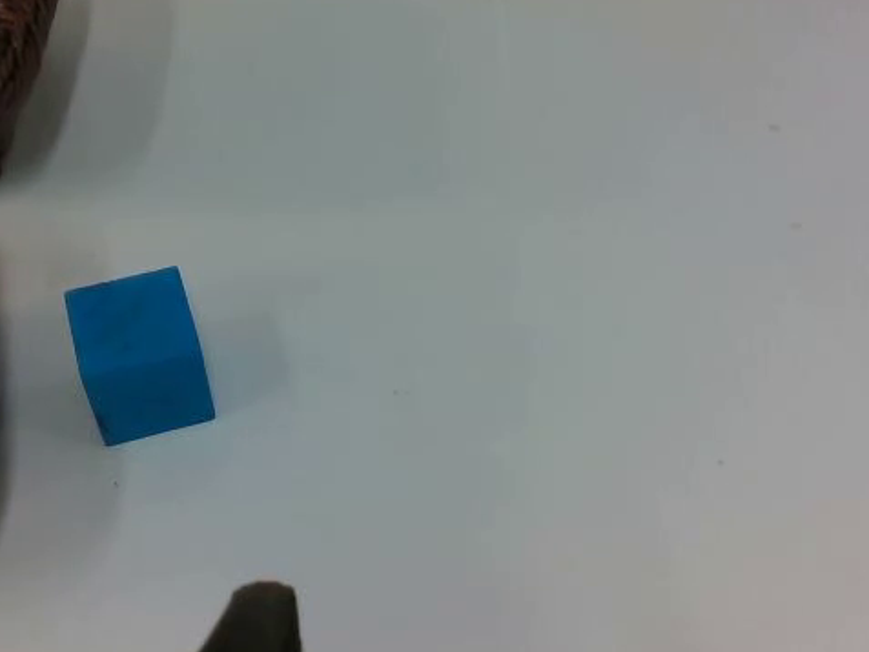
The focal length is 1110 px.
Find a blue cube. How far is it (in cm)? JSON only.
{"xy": [133, 328], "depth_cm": 45.1}
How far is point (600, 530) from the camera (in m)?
0.44
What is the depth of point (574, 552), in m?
0.43
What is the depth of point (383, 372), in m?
0.49
